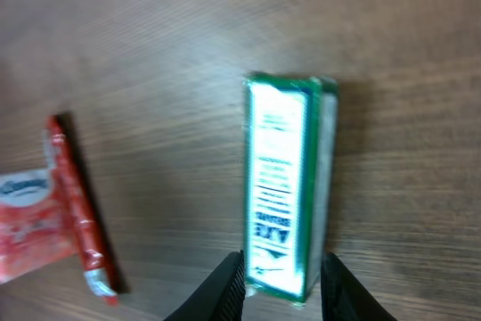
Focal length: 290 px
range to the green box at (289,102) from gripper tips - 5 cm
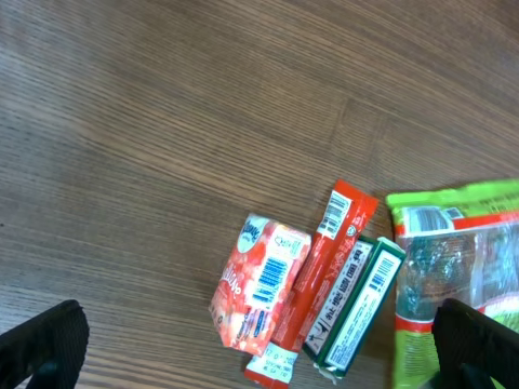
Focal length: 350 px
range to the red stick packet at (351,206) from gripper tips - 17 cm
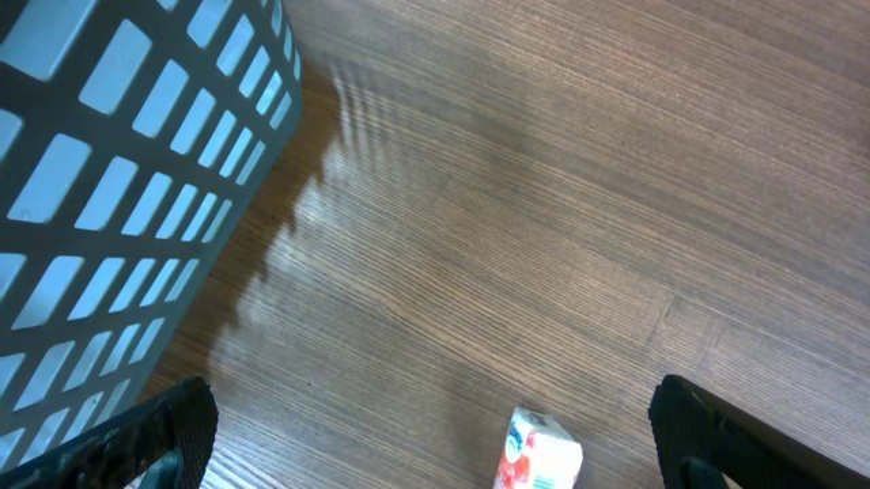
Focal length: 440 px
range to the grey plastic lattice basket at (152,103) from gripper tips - 13 cm
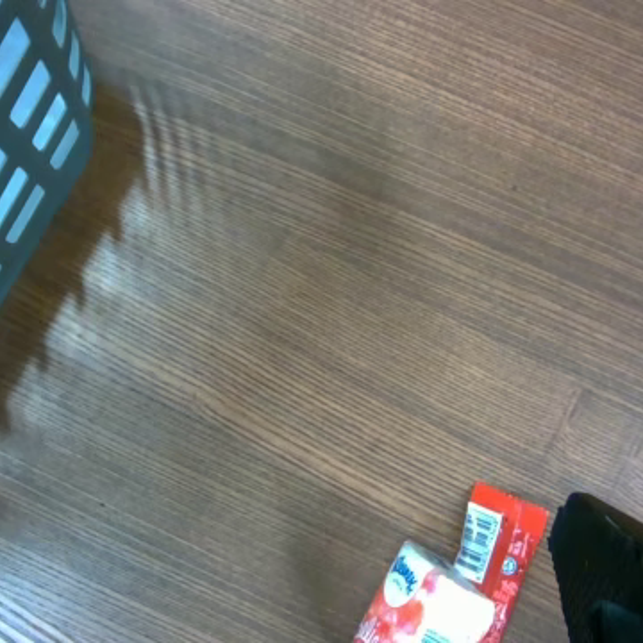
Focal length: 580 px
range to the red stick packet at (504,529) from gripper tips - 22 cm
